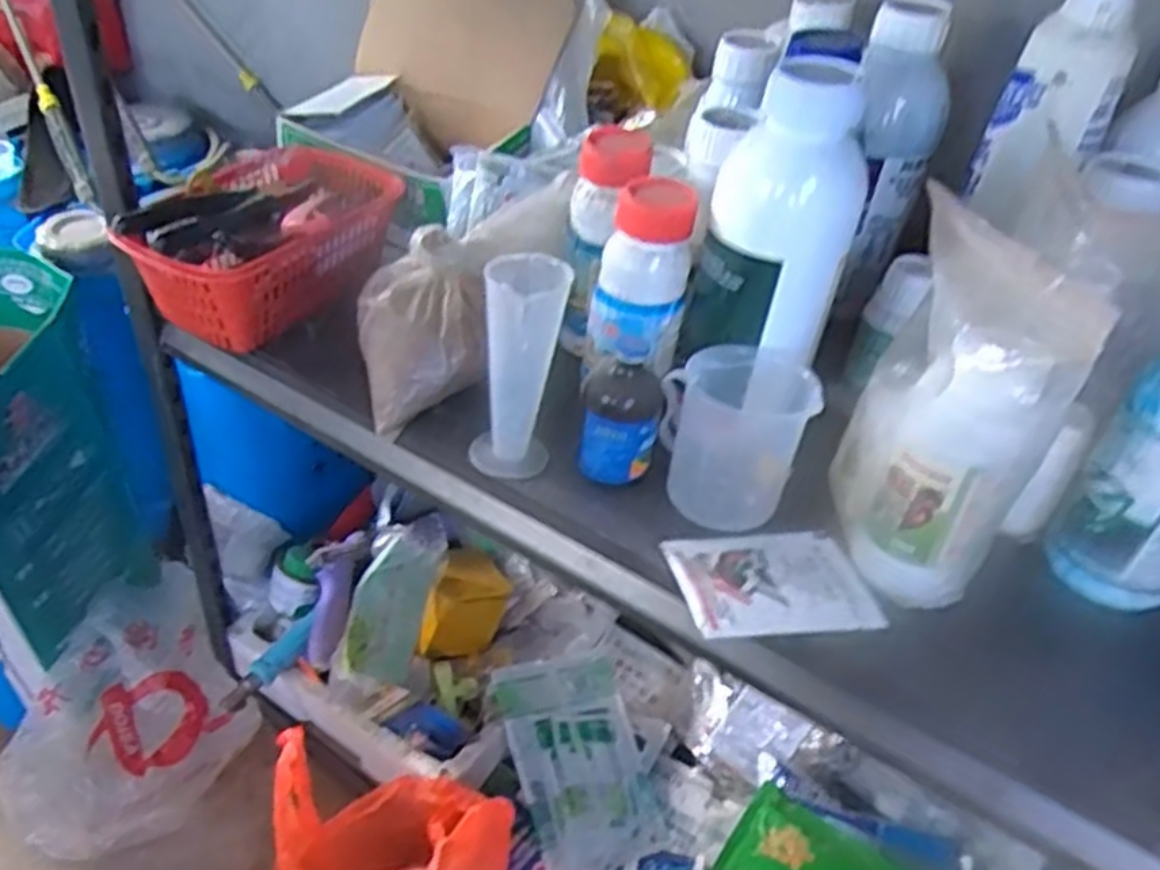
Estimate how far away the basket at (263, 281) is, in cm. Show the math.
Edges: (158, 311), (400, 177)
Real size: about 22.3 cm
Size in the image = sqrt((400 - 158)^2 + (311 - 177)^2) = 277 px
Focal length: about 940 px
Depth = focal length * real size / size in the image = 940 * 22.3 / 277 = 75.7 cm
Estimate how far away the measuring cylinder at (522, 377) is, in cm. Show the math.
Edges: (529, 253), (511, 479)
Real size: about 14.6 cm
Size in the image = sqrt((529 - 511)^2 + (479 - 253)^2) = 227 px
Depth = focal length * real size / size in the image = 940 * 14.6 / 227 = 60.5 cm
